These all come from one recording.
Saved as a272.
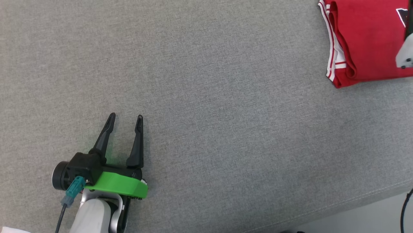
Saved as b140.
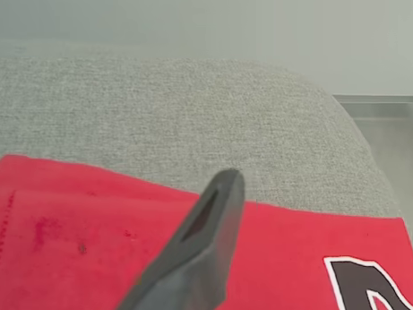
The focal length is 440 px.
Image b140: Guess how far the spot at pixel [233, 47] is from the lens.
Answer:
66.2cm
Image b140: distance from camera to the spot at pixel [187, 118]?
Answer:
27.7cm
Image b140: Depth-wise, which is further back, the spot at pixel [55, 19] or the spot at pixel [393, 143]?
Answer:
The spot at pixel [393, 143]
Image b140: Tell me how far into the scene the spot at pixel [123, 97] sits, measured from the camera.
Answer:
28.0cm
